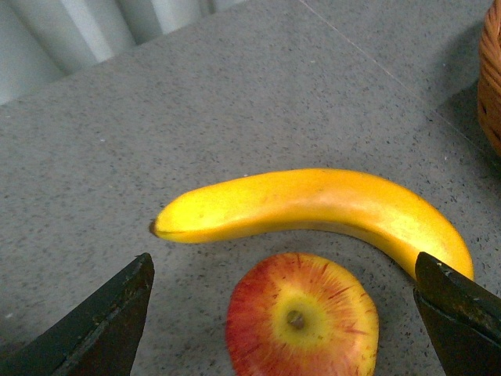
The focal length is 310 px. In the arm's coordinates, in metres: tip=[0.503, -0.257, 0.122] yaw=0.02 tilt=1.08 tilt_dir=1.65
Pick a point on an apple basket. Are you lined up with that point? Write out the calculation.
Apple basket: at (488, 124)
Going straight down, the gripper lands at: (279, 289)
Error right in the image ≈ 0.152 m
Error up in the image ≈ 0.124 m
Image right, in the arm's axes = (cos(yaw), sin(yaw)) = (cos(0.02), sin(0.02)) = (1.000, 0.020)
Image up, in the arm's axes = (-sin(yaw), cos(yaw)) = (-0.020, 1.000)
Move = error right × image right + error up × image up = 0.152 × (1.000, 0.020) + 0.124 × (-0.020, 1.000) = (0.150, 0.127) m
New position = tip + move = (0.503, -0.257) + (0.150, 0.127) = (0.653, -0.130) m
Distance to move = √(0.150² + 0.127²) = 0.197 m
Lined up (within 0.02 m)? 0.197 ≥ 0.02, so no
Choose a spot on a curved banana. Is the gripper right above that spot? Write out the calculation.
Curved banana: at (361, 205)
Going straight down, the gripper lands at: (279, 289)
Error right in the image ≈ 0.047 m
Error up in the image ≈ 0.052 m
Image right, in the arm's axes = (cos(yaw), sin(yaw)) = (cos(0.02), sin(0.02)) = (1.000, 0.020)
Image up, in the arm's axes = (-sin(yaw), cos(yaw)) = (-0.020, 1.000)
Move = error right × image right + error up × image up = 0.047 × (1.000, 0.020) + 0.052 × (-0.020, 1.000) = (0.046, 0.053) m
New position = tip + move = (0.503, -0.257) + (0.046, 0.053) = (0.549, -0.204) m
Distance to move = √(0.046² + 0.053²) = 0.070 m
Lined up (within 0.02 m)? 0.070 ≥ 0.02, so no
